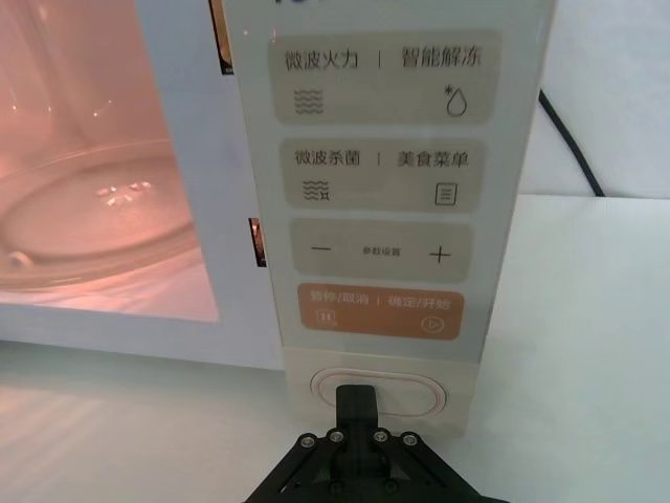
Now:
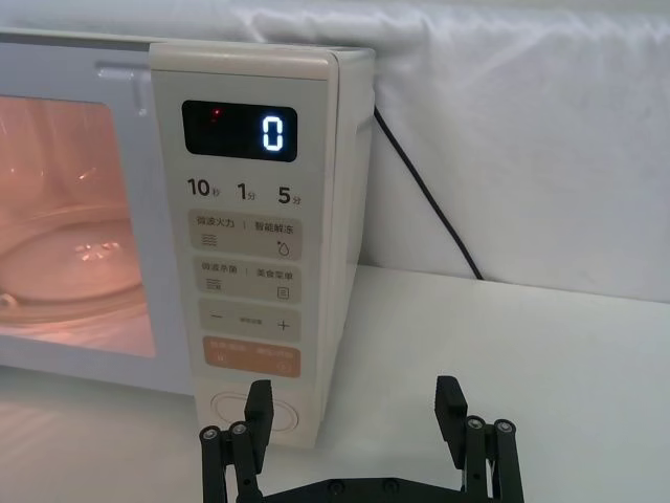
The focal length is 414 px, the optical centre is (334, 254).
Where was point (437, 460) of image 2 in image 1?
[636, 442]
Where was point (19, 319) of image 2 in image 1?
[36, 282]
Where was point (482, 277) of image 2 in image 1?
[602, 193]
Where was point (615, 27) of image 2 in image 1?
out of view
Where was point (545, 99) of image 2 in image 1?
out of view
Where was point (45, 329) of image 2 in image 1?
[69, 293]
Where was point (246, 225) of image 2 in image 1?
[383, 60]
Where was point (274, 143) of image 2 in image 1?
out of view
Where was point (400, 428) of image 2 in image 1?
[564, 395]
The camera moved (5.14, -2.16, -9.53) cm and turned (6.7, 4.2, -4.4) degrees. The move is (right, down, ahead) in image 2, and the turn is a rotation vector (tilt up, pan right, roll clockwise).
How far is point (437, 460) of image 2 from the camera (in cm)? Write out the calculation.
Same point in image 1: (636, 442)
Lens distortion: small
With the camera's turn undone = (636, 442) rotated by (-6.7, -4.2, 4.4) degrees = (592, 515)
Shift in x = 592 − 437 = 155 px
Pixels from centre = 592 − 334 = 258 px
Depth = (focal length × move right − pixels from centre × move ahead) ÷ shift = (414 × 5.14 − 258 × (-9.53)) ÷ 155 = (2127.96 − (-2458.74)) ÷ 155 = 4586.7 ÷ 155 = 29.6 cm
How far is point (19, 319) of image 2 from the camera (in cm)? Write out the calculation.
Same point in image 1: (36, 282)
Lens distortion: small
With the camera's turn undone = (36, 282) rotated by (-6.7, -4.2, 4.4) degrees = (-20, 308)
Shift in x = -20 − 19 = -39 px
Pixels from centre = -20 − 334 = -354 px
Depth = (focal length × move right − pixels from centre × move ahead) ÷ shift = (414 × 5.14 − (-354) × (-9.53)) ÷ (-39) = (2127.96 − 3373.62) ÷ (-39) = -1245.66 ÷ (-39) = 31.9 cm
